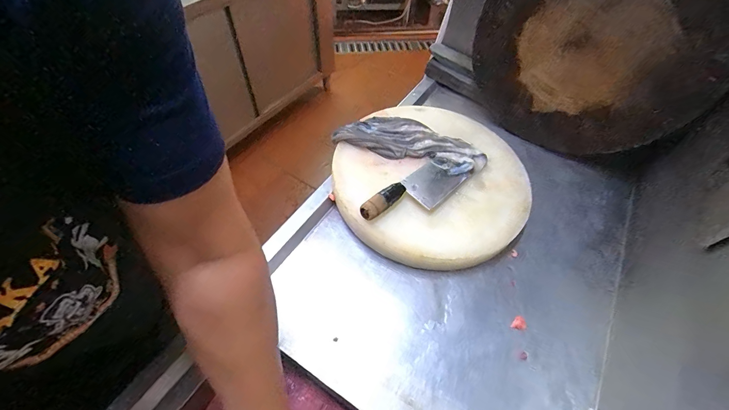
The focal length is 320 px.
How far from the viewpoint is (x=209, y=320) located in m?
0.311

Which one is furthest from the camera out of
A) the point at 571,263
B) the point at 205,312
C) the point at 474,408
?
the point at 571,263

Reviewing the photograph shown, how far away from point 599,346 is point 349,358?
388 mm

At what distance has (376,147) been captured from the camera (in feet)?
2.164

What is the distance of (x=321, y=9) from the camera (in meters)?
1.767

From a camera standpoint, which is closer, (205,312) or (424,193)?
(205,312)

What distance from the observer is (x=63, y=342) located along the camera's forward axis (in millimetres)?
257

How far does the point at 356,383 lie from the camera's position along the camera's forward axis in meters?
0.469

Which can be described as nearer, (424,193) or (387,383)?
(387,383)

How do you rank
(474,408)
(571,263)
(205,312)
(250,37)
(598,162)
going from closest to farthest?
(205,312) < (474,408) < (571,263) < (598,162) < (250,37)

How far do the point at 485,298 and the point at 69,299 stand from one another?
0.526m

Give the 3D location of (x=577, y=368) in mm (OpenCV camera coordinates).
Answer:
(317, 244, 484)

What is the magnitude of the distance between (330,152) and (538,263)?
4.751ft

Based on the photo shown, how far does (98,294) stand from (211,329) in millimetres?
98

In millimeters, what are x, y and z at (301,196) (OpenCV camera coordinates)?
(-323, -43, 1657)

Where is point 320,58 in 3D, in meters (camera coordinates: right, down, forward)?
(-0.257, -0.854, 1.889)

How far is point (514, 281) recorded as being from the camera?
0.567 m

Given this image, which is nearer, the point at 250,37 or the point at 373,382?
the point at 373,382

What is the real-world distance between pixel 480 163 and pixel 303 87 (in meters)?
1.600

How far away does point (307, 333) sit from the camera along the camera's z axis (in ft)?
1.637

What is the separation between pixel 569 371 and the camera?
1.584 ft

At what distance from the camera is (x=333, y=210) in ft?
2.066

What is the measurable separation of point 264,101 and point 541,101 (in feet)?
5.363
